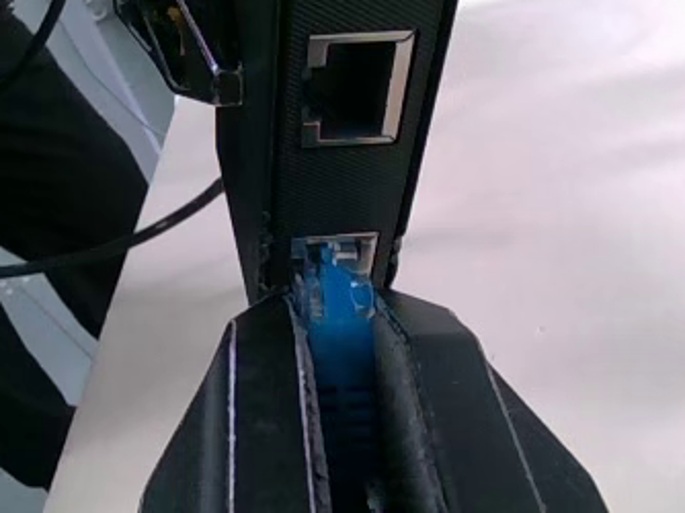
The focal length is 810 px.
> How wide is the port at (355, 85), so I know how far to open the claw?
approximately 10 millimeters
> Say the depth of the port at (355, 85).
approximately 82 millimeters
